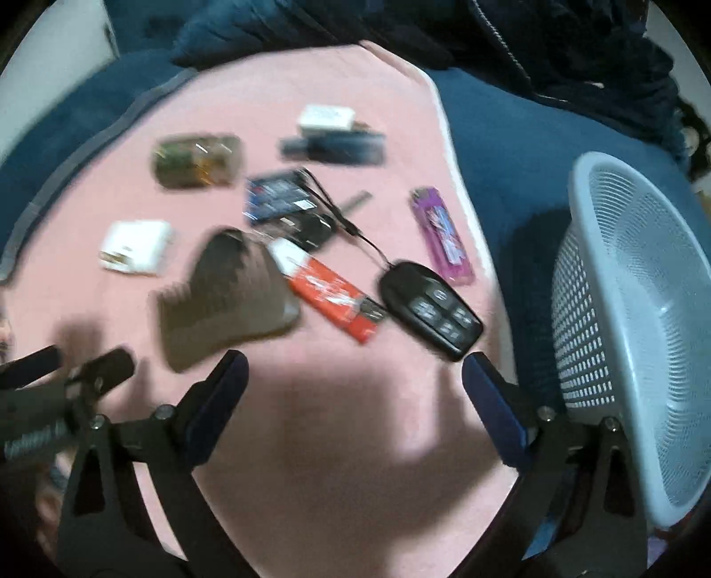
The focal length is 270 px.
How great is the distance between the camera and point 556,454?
1.82 inches

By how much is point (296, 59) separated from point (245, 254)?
0.444 metres

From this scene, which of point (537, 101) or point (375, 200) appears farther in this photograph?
point (537, 101)

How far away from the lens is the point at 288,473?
0.106m

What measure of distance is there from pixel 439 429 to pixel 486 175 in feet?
0.653

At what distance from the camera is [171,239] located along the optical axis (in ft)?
0.550

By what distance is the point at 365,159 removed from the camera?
20.4 cm

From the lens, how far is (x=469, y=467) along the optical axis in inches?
4.10

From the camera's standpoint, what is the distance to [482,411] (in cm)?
8.6

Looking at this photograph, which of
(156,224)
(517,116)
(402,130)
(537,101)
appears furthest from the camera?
(537,101)

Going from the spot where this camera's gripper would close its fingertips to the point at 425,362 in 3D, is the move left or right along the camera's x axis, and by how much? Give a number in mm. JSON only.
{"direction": "right", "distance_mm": 36}

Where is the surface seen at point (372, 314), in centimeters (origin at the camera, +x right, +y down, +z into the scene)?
(1.1, 1.5, 13.8)

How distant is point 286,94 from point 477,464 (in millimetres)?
405

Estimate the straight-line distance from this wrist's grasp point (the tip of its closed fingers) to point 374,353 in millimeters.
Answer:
12

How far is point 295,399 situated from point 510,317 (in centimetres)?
12.7

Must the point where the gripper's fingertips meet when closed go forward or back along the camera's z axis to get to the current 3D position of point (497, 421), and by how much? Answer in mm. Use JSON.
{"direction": "back", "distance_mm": 55}

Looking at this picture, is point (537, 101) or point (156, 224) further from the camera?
point (537, 101)

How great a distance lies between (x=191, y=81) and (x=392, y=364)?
617 mm

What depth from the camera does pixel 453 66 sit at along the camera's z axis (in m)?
0.362

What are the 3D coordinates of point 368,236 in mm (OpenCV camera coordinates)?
(11, -30, 168)

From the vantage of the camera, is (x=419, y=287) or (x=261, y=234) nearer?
(x=419, y=287)

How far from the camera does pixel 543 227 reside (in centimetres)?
17.5

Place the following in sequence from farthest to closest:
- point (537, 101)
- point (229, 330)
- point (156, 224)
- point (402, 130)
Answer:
1. point (537, 101)
2. point (402, 130)
3. point (156, 224)
4. point (229, 330)

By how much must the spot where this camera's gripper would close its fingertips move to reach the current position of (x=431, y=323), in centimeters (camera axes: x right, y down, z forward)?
(3.8, -1.7, 0.0)

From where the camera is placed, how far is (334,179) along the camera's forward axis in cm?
19.5

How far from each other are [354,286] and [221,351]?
0.081 m

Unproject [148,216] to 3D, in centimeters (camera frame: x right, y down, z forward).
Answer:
(-17.1, -5.7, 17.9)
